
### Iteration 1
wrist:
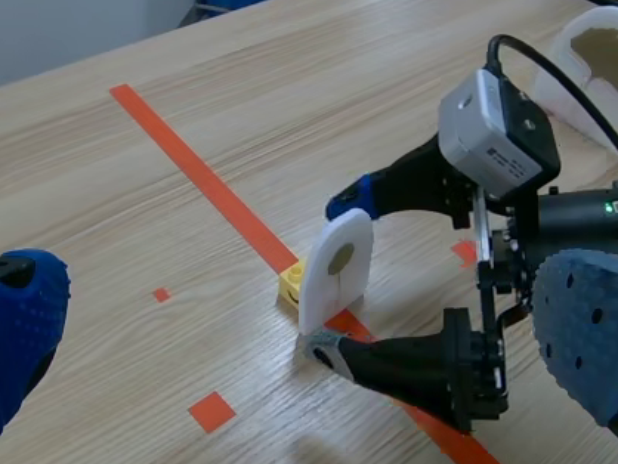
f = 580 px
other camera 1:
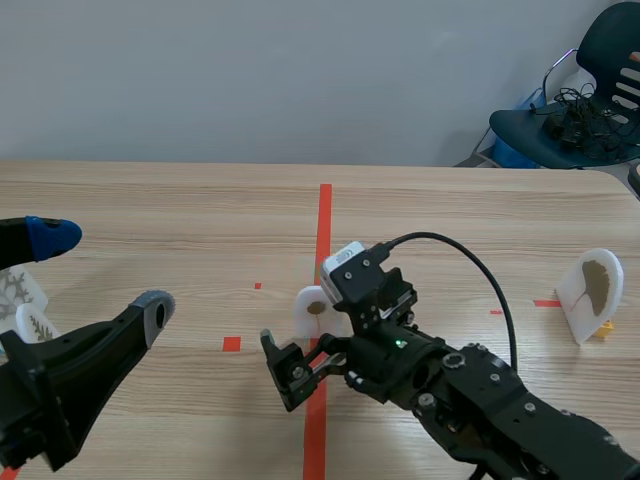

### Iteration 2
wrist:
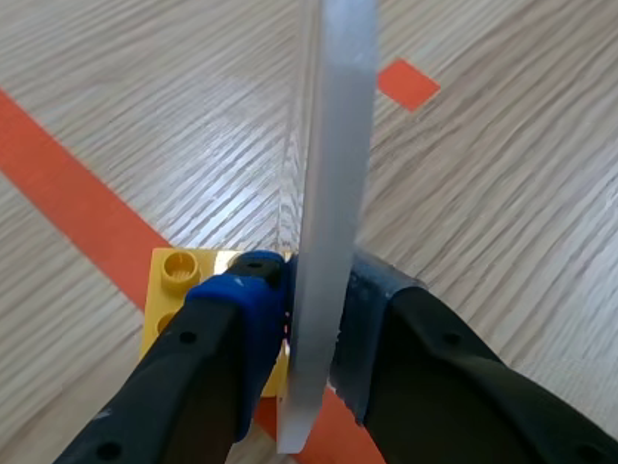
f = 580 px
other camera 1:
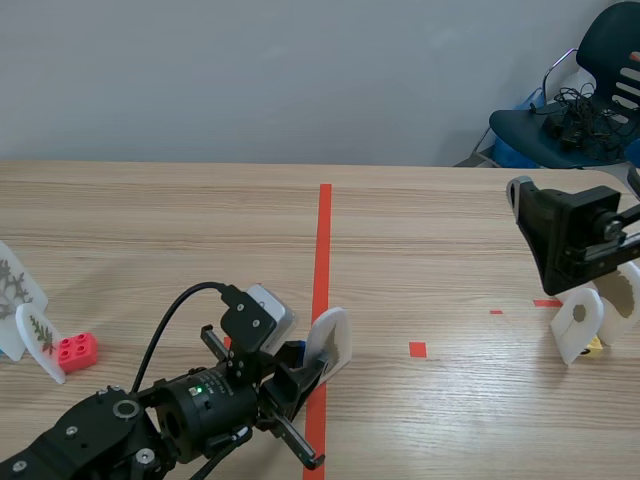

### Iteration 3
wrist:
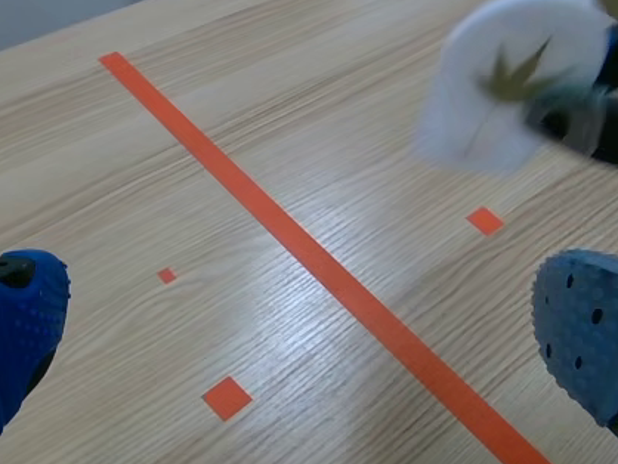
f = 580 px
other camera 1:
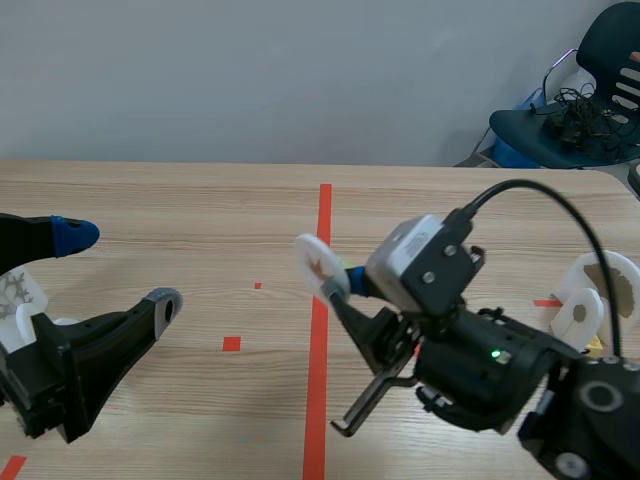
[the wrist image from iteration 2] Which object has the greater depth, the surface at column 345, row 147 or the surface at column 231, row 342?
surface at column 231, row 342
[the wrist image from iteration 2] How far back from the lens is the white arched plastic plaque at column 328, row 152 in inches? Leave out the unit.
3.5
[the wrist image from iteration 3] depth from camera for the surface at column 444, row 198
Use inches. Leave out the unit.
16.4
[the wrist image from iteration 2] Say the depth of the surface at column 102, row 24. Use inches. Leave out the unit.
8.2
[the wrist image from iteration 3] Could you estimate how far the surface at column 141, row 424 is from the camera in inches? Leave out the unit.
11.5
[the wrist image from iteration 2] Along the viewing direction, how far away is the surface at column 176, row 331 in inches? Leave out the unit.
4.2
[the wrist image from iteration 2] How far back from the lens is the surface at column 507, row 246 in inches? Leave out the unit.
7.0
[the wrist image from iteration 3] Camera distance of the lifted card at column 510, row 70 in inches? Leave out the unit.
8.6
